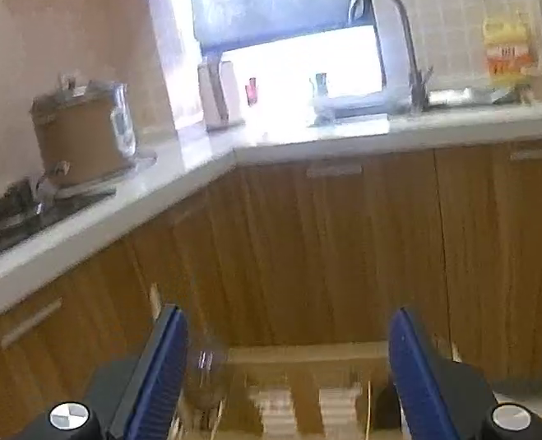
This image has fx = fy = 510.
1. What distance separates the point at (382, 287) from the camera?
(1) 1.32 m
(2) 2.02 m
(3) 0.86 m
(1)
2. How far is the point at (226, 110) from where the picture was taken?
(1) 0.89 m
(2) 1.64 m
(2)
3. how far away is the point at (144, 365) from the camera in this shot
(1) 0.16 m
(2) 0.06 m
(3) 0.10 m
(3)
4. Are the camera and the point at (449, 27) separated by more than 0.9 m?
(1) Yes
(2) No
(1)
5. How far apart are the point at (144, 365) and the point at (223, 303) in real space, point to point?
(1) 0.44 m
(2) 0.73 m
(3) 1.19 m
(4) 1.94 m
(3)
